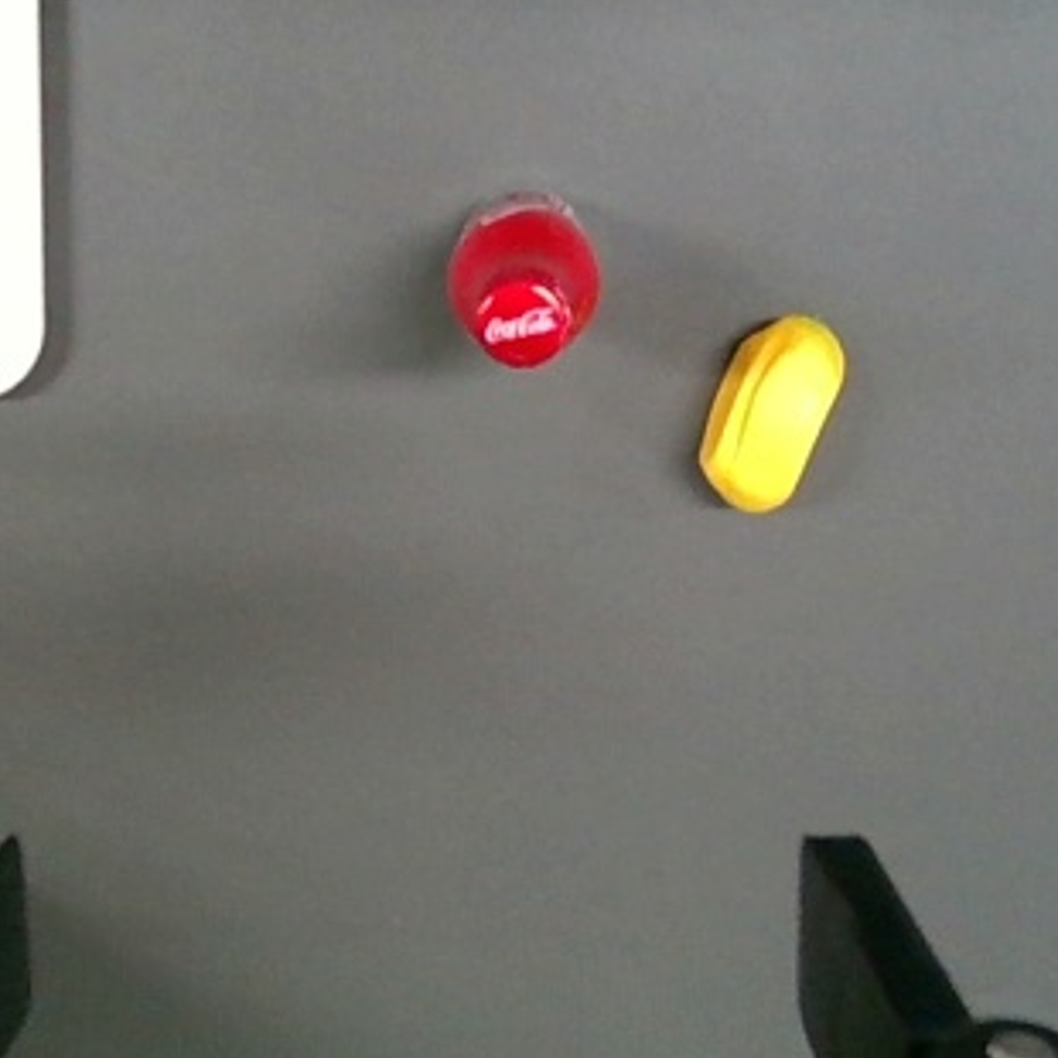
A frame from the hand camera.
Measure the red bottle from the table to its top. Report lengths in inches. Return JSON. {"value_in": 7.0}
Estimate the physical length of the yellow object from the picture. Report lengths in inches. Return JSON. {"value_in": 3.1}
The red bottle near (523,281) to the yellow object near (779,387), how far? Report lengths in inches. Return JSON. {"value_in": 7.1}
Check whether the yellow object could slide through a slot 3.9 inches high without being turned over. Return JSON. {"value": true}
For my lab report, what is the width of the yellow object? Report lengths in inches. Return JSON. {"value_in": 1.8}
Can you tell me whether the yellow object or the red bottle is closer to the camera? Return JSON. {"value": "red bottle"}
